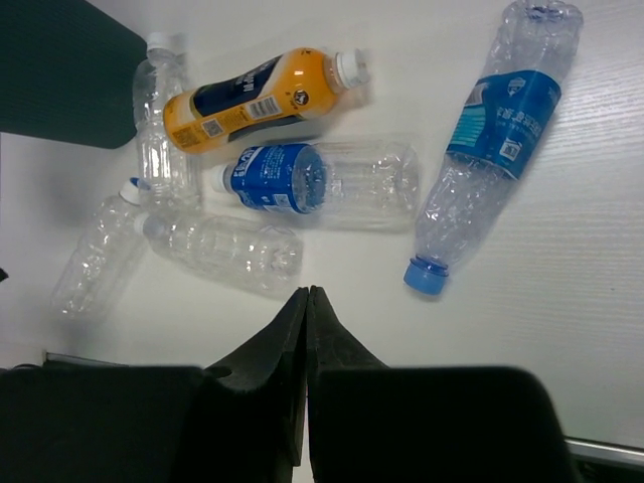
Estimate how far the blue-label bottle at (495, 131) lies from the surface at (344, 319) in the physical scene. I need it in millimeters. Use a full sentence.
The surface at (344, 319) and the blue-label bottle at (495, 131) are 210 millimeters apart.
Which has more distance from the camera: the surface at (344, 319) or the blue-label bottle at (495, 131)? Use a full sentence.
Looking at the blue-label bottle at (495, 131) and the surface at (344, 319), the one further back is the surface at (344, 319).
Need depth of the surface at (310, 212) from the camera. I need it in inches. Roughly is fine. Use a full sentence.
The surface at (310, 212) appears at a camera distance of 16 inches.
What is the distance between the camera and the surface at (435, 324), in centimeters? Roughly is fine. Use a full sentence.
The depth of the surface at (435, 324) is 34 centimeters.
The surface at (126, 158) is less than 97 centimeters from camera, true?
Yes.
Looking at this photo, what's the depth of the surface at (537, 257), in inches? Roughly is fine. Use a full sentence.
In camera coordinates, the surface at (537, 257) has a depth of 12 inches.
